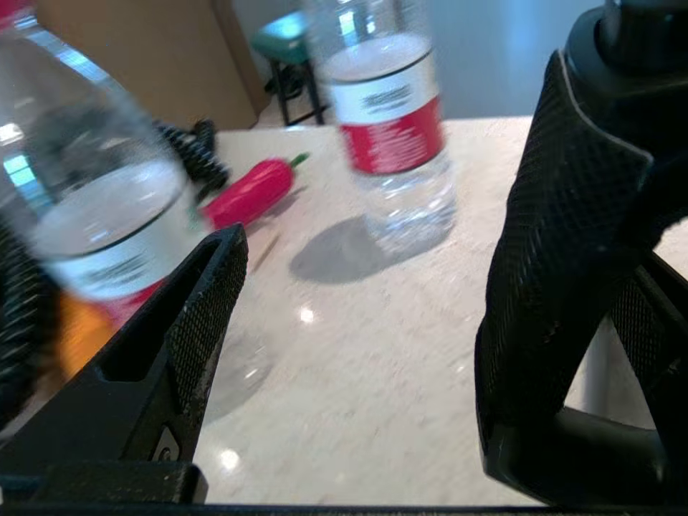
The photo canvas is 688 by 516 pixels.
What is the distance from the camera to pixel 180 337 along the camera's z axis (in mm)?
79

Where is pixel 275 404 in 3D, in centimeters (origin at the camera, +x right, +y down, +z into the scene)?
(-3.6, 7.8, 25.0)

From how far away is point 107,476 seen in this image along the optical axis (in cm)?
5.4

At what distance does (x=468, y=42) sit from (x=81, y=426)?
169.3 cm

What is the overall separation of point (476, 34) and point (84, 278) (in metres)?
1.590

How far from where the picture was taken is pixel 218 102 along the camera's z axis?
2.399 metres

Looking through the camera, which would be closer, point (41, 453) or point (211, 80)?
point (41, 453)

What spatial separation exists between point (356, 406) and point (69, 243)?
146mm

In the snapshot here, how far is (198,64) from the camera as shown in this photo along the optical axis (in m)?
2.267

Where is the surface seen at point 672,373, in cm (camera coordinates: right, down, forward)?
(5.5, 2.0, 7.3)

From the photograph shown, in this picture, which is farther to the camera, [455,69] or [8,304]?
[455,69]

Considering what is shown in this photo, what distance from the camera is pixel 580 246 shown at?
0.062 metres

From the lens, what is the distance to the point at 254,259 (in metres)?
0.350

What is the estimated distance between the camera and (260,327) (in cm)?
29.7

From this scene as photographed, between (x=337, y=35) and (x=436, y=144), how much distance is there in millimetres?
83

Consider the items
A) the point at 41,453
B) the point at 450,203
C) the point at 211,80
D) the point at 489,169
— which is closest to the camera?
the point at 41,453

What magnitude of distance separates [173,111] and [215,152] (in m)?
1.857

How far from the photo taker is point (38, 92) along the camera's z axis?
16.0 cm

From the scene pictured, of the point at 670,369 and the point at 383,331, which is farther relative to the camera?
the point at 383,331

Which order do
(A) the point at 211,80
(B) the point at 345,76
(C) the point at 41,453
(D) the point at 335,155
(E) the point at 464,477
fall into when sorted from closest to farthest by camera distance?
(C) the point at 41,453
(E) the point at 464,477
(B) the point at 345,76
(D) the point at 335,155
(A) the point at 211,80

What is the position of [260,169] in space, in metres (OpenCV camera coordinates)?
(-0.066, -0.070, 0.375)

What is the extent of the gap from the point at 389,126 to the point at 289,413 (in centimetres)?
16.3

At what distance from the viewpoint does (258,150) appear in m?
0.491
